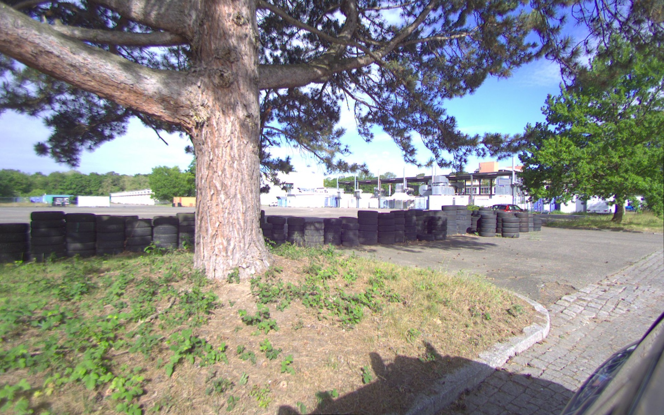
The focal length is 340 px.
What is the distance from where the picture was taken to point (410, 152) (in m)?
7.99

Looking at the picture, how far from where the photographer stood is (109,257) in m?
7.83

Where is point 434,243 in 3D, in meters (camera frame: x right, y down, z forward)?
(3.81, 1.36, 12.19)

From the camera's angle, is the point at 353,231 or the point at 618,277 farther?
the point at 353,231

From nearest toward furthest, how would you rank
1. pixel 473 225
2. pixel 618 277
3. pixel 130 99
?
1. pixel 130 99
2. pixel 618 277
3. pixel 473 225

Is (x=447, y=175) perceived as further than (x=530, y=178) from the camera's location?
Yes

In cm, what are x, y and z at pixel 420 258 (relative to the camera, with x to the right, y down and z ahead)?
(243, 137, 896)

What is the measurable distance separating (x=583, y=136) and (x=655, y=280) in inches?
722

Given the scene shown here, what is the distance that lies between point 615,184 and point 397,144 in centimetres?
1732

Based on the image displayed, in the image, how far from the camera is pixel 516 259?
8.86m

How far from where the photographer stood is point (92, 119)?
8676 mm

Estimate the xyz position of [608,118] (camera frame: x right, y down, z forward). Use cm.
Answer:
(1773, -515, 2166)

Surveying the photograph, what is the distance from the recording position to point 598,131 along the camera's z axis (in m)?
20.3

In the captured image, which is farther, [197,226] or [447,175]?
[447,175]

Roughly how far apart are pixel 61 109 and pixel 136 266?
457 cm

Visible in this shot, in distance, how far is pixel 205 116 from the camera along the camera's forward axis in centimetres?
434

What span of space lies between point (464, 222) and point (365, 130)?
690 cm

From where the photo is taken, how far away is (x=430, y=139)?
831 centimetres

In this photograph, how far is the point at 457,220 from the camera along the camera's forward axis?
51.2 feet

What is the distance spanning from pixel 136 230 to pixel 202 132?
589 cm

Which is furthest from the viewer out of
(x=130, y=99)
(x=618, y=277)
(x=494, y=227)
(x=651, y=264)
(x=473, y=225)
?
(x=473, y=225)

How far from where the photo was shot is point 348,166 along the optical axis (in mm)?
8557

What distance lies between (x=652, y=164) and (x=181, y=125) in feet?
78.0
